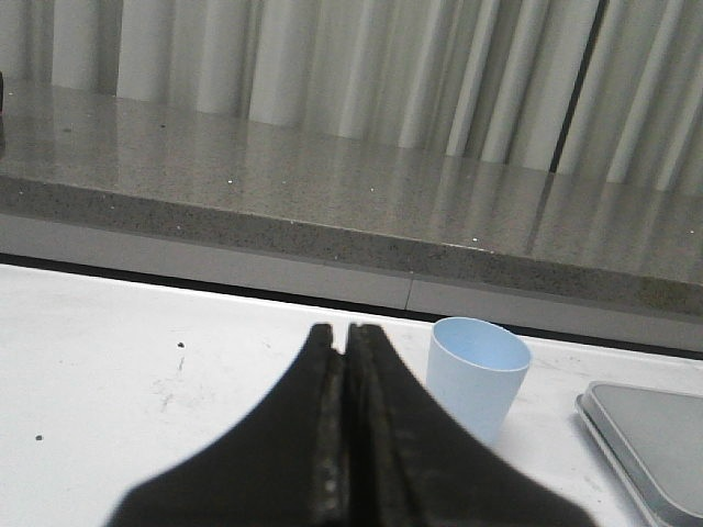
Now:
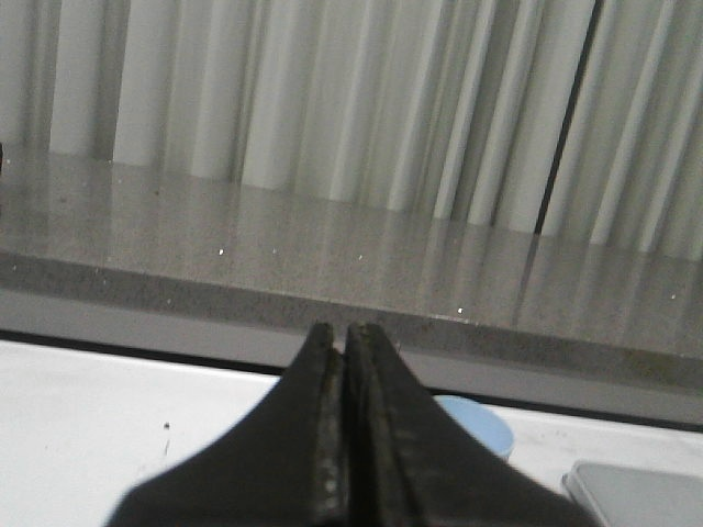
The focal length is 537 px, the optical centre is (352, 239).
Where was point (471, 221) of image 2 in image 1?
[485, 158]
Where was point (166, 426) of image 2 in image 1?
[180, 345]
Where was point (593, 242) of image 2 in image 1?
[610, 180]
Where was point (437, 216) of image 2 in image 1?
[450, 154]
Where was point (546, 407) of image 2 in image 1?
[559, 336]
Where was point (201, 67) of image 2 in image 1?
out of view
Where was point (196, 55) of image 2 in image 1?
out of view
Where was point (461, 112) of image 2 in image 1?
[477, 43]
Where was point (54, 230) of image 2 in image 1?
[59, 156]
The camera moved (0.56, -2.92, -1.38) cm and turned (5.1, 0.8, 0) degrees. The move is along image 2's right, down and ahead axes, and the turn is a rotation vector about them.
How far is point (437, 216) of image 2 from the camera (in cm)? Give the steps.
Same point in image 1: (450, 154)
Lens distortion: small
Without the rotation = (450, 154) rotated by (-5.1, -0.8, 0) degrees = (441, 203)
Shift in y = 203 - 216 = -13 px
Pixels from centre = 203 - 239 = -36 px
Depth = (focal length * move down - pixels from centre * move ahead) / shift = (537 * (-2.92) - (-36) * (-1.38)) / (-13) = (-1568.04 - 49.68) / (-13) = -1617.72 / (-13) = 124.4 cm
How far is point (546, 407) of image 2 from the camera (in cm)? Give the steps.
Same point in image 1: (559, 336)
Lens distortion: small
Without the rotation = (559, 336) rotated by (-5.1, -0.8, 0) degrees = (555, 386)
Shift in y = 386 - 407 = -21 px
Pixels from centre = 386 - 239 = 147 px
Depth = (focal length * move down - pixels from centre * move ahead) / shift = (537 * (-2.92) - 147 * (-1.38)) / (-21) = (-1568.04 - (-202.86)) / (-21) = -1365.18 / (-21) = 65.0 cm
